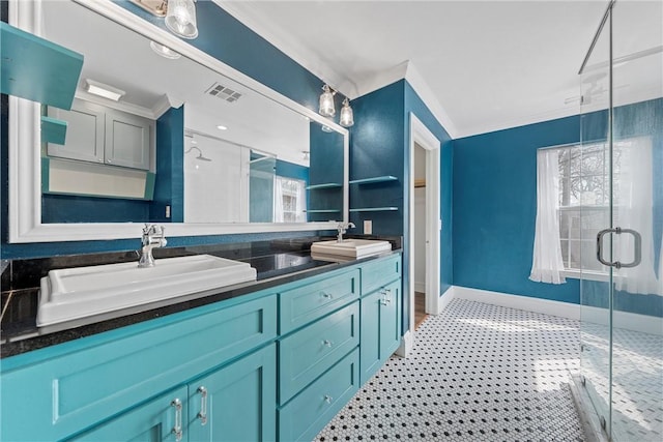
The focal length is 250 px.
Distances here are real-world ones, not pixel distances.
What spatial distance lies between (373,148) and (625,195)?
5.41ft

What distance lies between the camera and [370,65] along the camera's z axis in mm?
2123

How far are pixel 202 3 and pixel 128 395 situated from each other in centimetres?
182

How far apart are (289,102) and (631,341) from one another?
2.58m

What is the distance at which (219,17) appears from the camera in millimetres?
1442

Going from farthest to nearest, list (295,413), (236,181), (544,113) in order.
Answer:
(544,113)
(236,181)
(295,413)

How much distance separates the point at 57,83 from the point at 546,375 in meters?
3.06

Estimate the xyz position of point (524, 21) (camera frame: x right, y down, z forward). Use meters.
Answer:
(1.29, -1.34, 1.66)

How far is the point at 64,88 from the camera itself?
77 cm

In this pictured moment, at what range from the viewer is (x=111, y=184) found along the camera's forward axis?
1065 mm

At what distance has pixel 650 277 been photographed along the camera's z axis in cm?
142

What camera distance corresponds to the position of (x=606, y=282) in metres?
1.54

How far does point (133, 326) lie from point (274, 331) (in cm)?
48

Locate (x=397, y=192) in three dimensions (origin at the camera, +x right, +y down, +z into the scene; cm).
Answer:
(57, -25, 214)

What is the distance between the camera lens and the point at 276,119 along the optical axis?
5.82ft

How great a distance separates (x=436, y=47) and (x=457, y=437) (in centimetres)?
254

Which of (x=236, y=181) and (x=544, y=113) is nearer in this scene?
(x=236, y=181)

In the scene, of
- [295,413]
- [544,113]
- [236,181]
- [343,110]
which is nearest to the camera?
[295,413]

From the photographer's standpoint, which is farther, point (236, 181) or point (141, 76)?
point (236, 181)

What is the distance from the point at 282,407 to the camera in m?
1.02

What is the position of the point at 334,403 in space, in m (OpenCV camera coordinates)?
(0.01, 0.99, 1.34)

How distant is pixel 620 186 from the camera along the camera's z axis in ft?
4.77

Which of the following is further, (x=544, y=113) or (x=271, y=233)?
(x=544, y=113)
